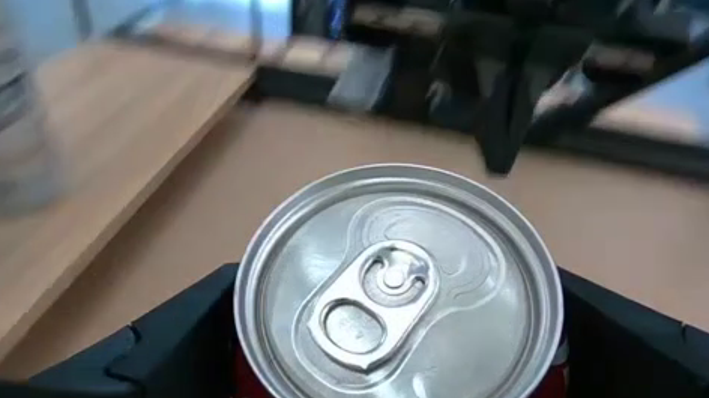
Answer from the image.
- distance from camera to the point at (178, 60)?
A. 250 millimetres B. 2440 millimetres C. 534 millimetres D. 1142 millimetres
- C
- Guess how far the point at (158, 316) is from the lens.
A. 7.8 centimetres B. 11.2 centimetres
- A
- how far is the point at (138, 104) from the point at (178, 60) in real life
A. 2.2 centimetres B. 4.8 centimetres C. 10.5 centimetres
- C
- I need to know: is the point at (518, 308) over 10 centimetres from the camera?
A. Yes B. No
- B
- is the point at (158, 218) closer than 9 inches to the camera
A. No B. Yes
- A
